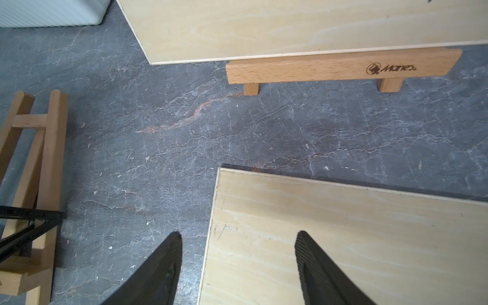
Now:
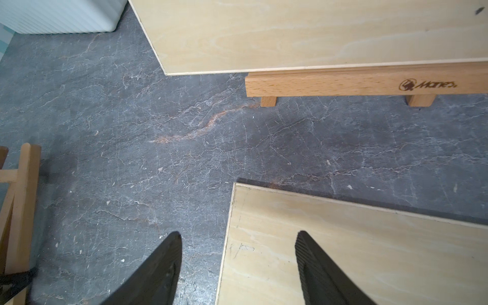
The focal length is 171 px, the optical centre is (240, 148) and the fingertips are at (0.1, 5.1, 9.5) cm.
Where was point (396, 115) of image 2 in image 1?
[368, 100]
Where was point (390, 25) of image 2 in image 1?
[355, 12]
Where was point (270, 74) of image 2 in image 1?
[249, 61]
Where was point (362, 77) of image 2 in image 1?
[332, 62]
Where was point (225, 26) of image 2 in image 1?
[205, 14]
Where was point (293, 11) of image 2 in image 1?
out of view
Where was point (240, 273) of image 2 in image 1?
[223, 252]
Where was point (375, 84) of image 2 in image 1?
[345, 68]
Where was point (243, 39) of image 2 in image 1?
[222, 27]
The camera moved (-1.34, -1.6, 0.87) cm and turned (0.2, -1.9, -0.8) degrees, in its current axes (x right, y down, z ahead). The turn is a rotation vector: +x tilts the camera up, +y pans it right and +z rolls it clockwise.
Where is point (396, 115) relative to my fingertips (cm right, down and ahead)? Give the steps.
Same point in image 1: (368, 100)
Lens distortion: small
Corrected for the turn = (368, 100) rotated by (-0.2, 1.9, 0.8) degrees = (378, 101)
Disparity in x = 378 - 396 = -18 px
Pixels from centre = 378 - 240 = 138 px
Depth = (focal length * move right - pixels from centre * move ahead) / disparity = (171 * (-1.34) - 138 * 0.87) / (-18) = (-229.14 - 120.06) / (-18) = -349.2 / (-18) = 19.4 cm
Right of the camera: about 17.8 cm
Down from the camera: about -3.5 cm
From the fingertips = (right, down, depth) - fingertips = (17.8, -3.5, 19.4) - (0.1, 5.1, 9.5) = (17.7, -8.6, 9.9) cm
Would the fingertips close on that exact spot? no
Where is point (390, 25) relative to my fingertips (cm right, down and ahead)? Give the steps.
Same point in image 1: (355, 12)
Lens distortion: small
Corrected for the turn = (355, 12) rotated by (-0.2, 1.9, 0.8) degrees = (365, 11)
Disparity in x = 365 - 390 = -25 px
Pixels from centre = 365 - 240 = 125 px
Depth = (focal length * move right - pixels from centre * move ahead) / disparity = (171 * (-1.34) - 125 * 0.87) / (-25) = (-229.14 - 108.75) / (-25) = -337.89 / (-25) = 13.5 cm
Right of the camera: about 11.9 cm
Down from the camera: about -9.1 cm
From the fingertips = (right, down, depth) - fingertips = (11.9, -9.1, 13.5) - (0.1, 5.1, 9.5) = (11.8, -14.2, 4.0) cm
Would the fingertips close on that exact spot? no
